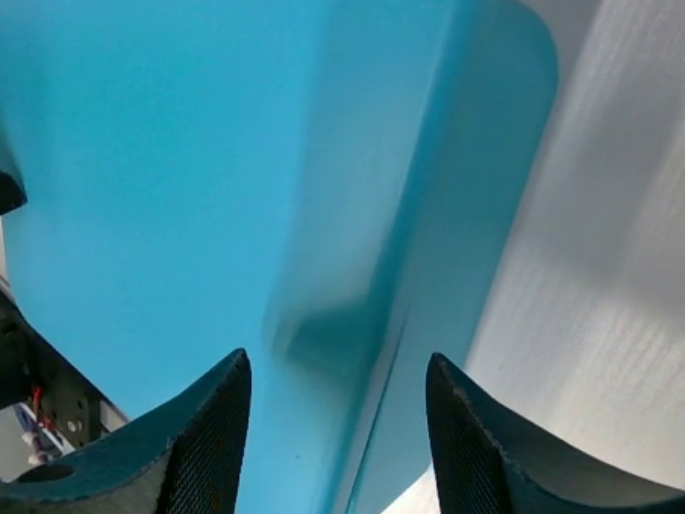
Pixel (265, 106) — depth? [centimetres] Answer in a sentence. The distance from the camera to pixel (265, 106) is 13.9 cm.
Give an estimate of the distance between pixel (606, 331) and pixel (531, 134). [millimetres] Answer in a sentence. The actual distance between pixel (606, 331) and pixel (531, 134) is close to 60 mm.
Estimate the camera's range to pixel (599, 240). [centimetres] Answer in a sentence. Relative to the camera, pixel (599, 240) sits at a depth of 16.2 cm.
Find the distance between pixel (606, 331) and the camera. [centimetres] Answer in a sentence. From the lens, pixel (606, 331) is about 16.6 cm away.
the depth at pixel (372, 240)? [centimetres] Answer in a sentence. The range from the camera to pixel (372, 240) is 13.0 cm.
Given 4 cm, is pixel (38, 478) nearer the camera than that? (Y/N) N
